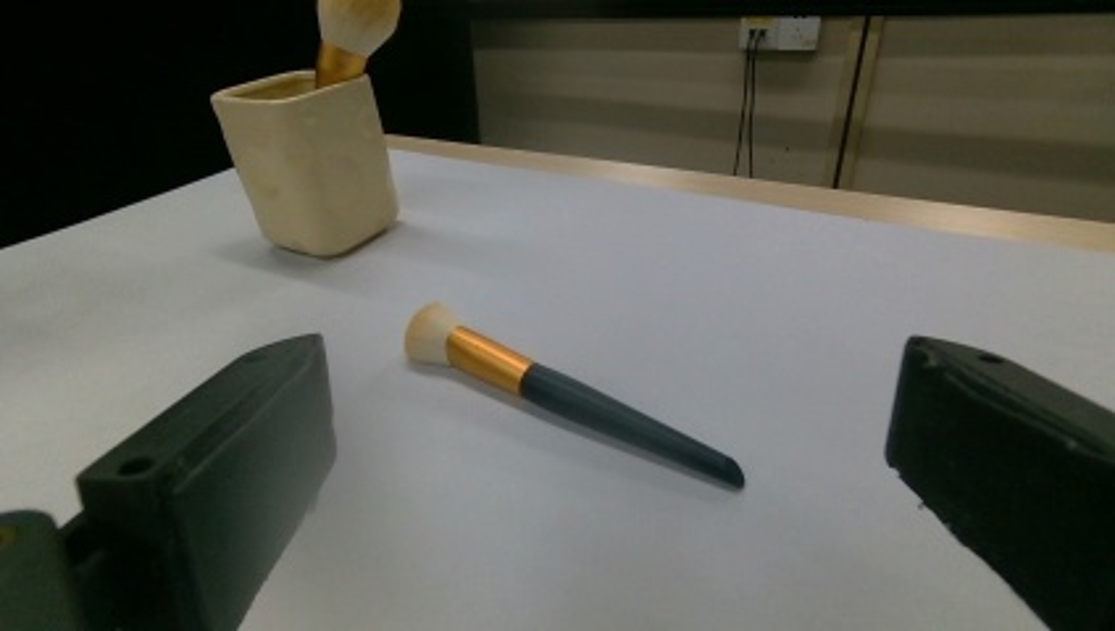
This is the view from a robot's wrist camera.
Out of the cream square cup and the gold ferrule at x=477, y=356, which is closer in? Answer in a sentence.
Between the cream square cup and the gold ferrule at x=477, y=356, the lens is nearest to the gold ferrule.

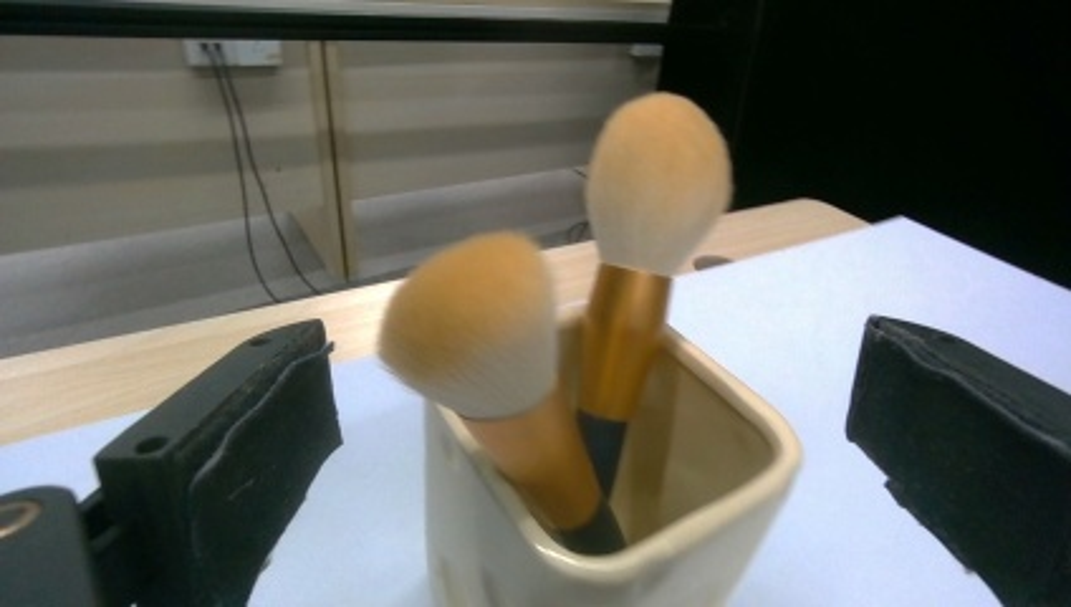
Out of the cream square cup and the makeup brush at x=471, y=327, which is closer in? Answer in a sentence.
Between the cream square cup and the makeup brush at x=471, y=327, the lens is nearest to the makeup brush.

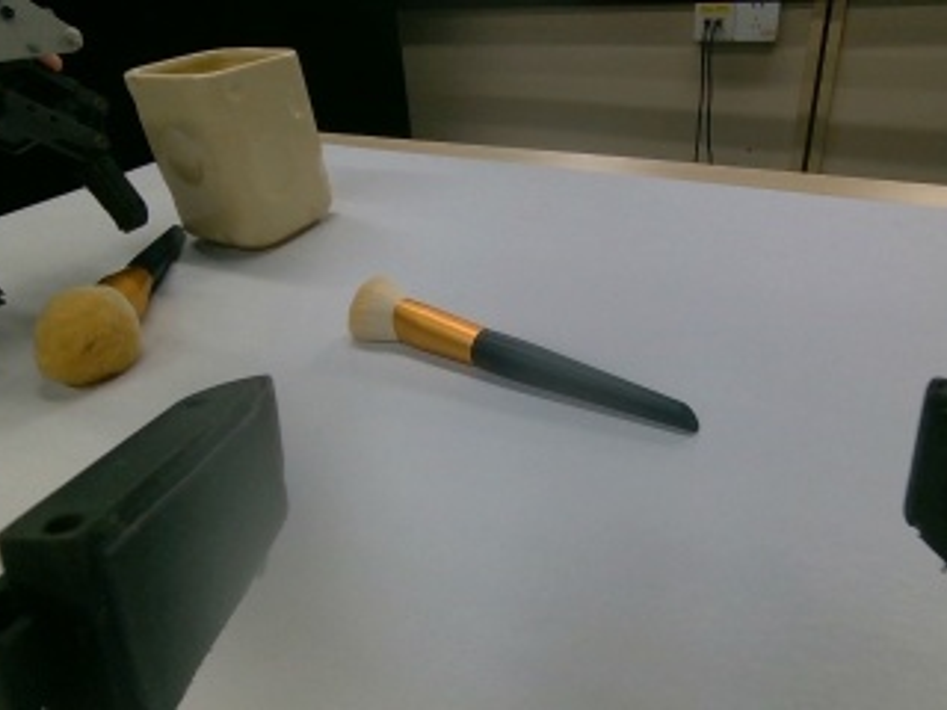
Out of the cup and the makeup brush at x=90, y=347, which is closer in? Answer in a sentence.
Between the cup and the makeup brush at x=90, y=347, the lens is nearest to the makeup brush.

